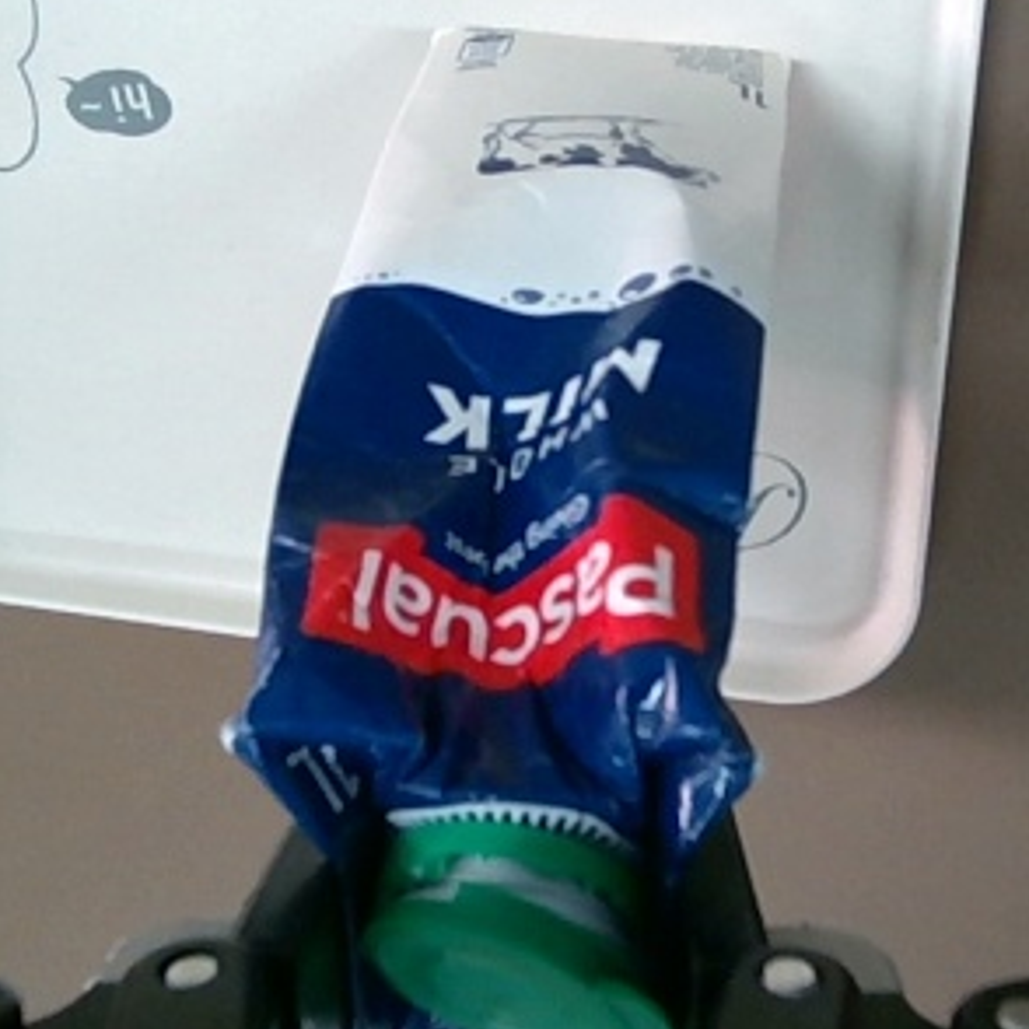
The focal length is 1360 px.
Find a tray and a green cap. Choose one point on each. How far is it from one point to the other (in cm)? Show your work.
Tray: pixel (68, 22), depth ≈ 33.0 cm
Green cap: pixel (505, 918), depth ≈ 12.8 cm
Difference across the image ≈ 18.6 cm
Depth difference = 33.0 − 12.8 = 20.2 cm
Straight-line distance = √(difference across the image² + depth difference²) = √(18.6² + 20.2²) = 27.5 cm
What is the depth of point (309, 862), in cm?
13.8
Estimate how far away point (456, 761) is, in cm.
13.7
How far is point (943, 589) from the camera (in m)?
0.34
